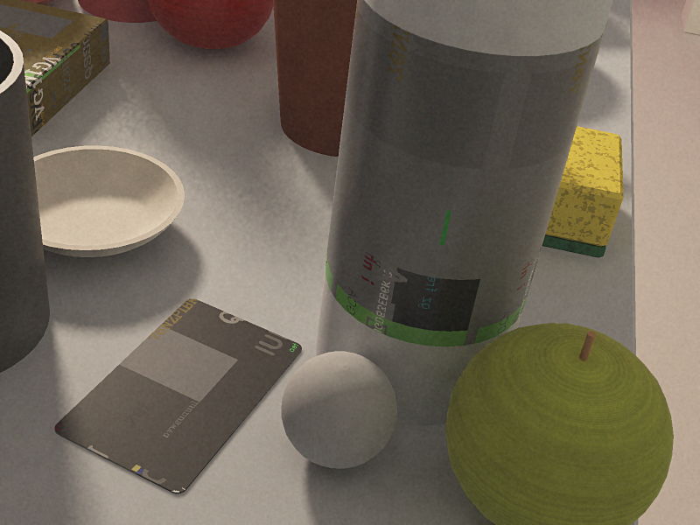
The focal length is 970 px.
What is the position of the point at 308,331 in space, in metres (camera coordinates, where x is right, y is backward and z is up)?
(-0.017, -0.393, -0.028)

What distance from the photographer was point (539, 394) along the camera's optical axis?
28.9cm

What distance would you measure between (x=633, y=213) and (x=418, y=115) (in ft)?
0.791

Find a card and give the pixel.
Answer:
(179, 395)

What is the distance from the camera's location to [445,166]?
0.954 feet

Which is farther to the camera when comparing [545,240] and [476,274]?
[545,240]

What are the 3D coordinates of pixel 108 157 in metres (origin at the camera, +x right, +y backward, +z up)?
(-0.113, -0.451, 0.049)

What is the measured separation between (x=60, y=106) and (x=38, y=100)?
2.6 centimetres

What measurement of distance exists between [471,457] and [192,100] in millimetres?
301

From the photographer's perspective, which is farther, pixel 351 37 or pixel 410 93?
pixel 351 37

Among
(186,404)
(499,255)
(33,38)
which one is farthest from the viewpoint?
(33,38)

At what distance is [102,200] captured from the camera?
1.447 feet

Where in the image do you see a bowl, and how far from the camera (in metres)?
(103,199), 0.442 metres

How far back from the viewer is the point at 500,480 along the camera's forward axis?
29.2cm

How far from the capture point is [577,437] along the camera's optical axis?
28.3cm

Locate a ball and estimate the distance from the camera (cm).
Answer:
(339, 409), 31.4 cm

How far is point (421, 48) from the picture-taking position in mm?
273

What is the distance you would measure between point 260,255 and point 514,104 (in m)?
0.179

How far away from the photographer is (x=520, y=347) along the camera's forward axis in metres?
0.305

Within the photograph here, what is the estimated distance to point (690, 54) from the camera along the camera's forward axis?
2353mm
